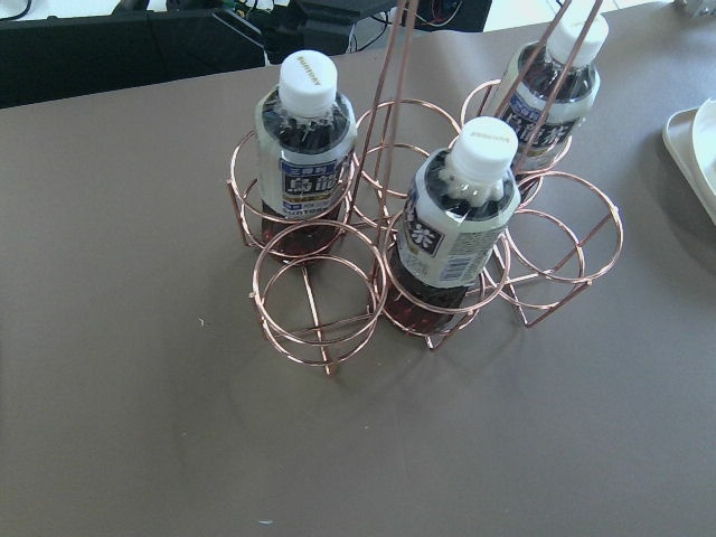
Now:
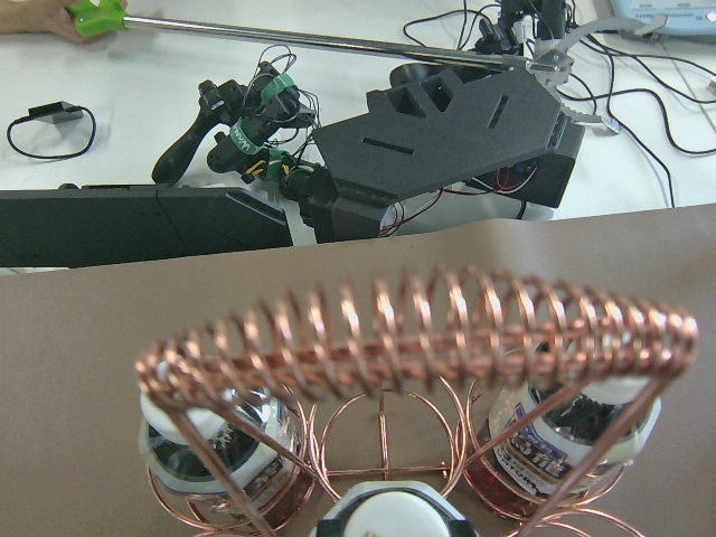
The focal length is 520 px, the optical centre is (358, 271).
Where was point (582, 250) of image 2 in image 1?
[510, 52]
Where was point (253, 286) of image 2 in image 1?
[246, 99]
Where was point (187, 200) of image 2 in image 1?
[177, 23]
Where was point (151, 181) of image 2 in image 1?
hidden
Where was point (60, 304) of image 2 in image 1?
[71, 128]
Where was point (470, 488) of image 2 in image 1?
hidden
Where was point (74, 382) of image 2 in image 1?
[104, 186]
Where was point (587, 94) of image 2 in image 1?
out of view
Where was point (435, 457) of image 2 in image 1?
hidden
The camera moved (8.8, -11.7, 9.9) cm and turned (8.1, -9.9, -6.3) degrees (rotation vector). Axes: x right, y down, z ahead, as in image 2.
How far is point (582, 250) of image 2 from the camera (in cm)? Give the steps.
In image 1: (510, 52)
Lens distortion: small
Corrected for the turn = (510, 52) rotated by (-8.1, 9.9, 6.3) degrees = (624, 145)
Shift in y = 145 − 250 = -105 px
Pixels from centre = 145 − 271 = -126 px
Depth = (focal length × move down − pixels from centre × move ahead) ÷ shift = (520 × (-11.7) − (-126) × 9.9) ÷ (-105) = (-6084 − (-1247.4)) ÷ (-105) = -4836.6 ÷ (-105) = 46.1 cm
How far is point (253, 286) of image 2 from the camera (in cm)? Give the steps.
In image 1: (246, 99)
Lens distortion: small
Corrected for the turn = (246, 99) rotated by (-8.1, 9.9, 6.3) degrees = (354, 174)
Shift in y = 174 − 286 = -112 px
Pixels from centre = 174 − 271 = -97 px
Depth = (focal length × move down − pixels from centre × move ahead) ÷ shift = (520 × (-11.7) − (-97) × 9.9) ÷ (-112) = (-6084 − (-960.3)) ÷ (-112) = -5123.7 ÷ (-112) = 45.7 cm
